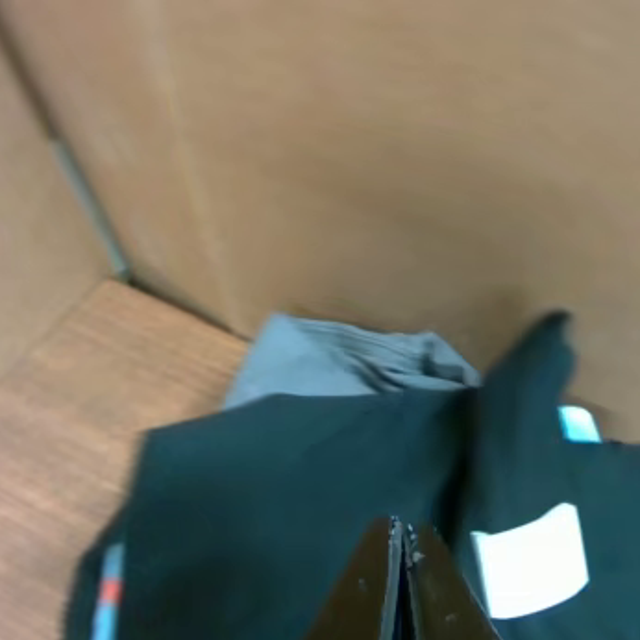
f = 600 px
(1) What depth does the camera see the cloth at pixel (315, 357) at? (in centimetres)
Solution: 31.7 centimetres
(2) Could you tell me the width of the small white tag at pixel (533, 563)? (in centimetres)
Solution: 4.0 centimetres
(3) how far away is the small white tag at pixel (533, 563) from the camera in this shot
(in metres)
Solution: 0.212 metres
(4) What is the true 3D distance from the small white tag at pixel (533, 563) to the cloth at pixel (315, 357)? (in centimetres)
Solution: 15.6 centimetres
